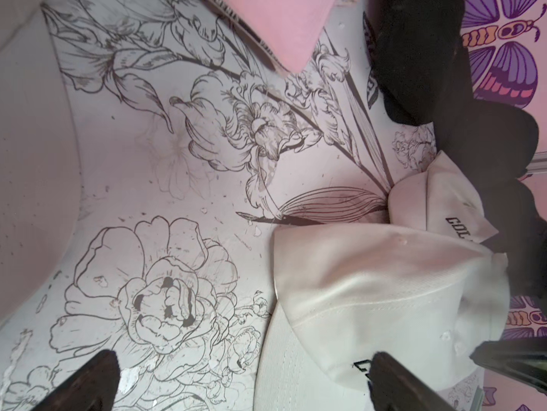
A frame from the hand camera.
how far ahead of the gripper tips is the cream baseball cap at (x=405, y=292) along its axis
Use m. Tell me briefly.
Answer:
0.066 meters or so.
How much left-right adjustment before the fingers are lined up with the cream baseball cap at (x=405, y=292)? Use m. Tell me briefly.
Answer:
Something like 0.102 meters right.
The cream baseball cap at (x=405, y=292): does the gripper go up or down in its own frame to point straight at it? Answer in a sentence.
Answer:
You'd move down.
